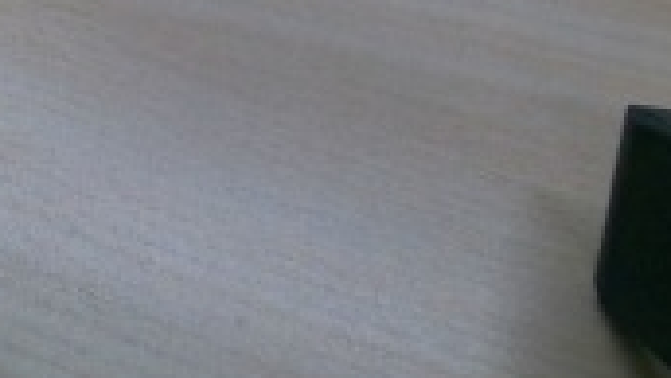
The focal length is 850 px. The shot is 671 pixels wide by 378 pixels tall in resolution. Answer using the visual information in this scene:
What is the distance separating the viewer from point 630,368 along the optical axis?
0.352 ft

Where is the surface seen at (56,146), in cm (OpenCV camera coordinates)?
(-3.5, -0.5, 10.2)

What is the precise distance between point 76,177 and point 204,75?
2.2 cm

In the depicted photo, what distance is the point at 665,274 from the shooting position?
0.088 metres

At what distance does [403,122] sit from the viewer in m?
0.113

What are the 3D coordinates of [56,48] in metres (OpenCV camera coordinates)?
(-0.037, -0.018, 0.107)

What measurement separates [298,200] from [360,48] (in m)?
0.024

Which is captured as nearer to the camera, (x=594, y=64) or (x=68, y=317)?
(x=68, y=317)

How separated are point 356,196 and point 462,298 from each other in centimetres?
1.7

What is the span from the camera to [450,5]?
12.1 centimetres

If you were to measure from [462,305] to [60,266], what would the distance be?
4.7cm

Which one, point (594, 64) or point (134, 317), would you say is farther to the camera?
point (594, 64)

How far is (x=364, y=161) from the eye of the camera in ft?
0.361

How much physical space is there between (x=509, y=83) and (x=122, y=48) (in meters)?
0.051

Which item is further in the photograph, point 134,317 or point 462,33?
point 462,33

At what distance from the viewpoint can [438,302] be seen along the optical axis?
10.5 cm

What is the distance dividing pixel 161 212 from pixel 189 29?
2.6 cm

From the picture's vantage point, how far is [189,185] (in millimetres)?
104

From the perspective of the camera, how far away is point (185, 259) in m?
0.101

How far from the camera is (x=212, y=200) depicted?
0.104 m

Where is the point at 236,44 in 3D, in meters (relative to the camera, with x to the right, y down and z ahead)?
(-0.013, -0.019, 0.113)
